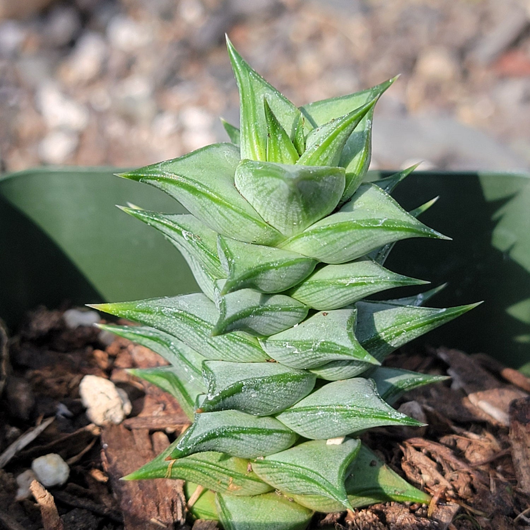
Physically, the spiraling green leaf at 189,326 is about 2 cm in length.
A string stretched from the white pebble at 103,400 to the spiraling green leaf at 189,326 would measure 4 cm.
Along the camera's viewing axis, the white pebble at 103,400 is 14 cm out.
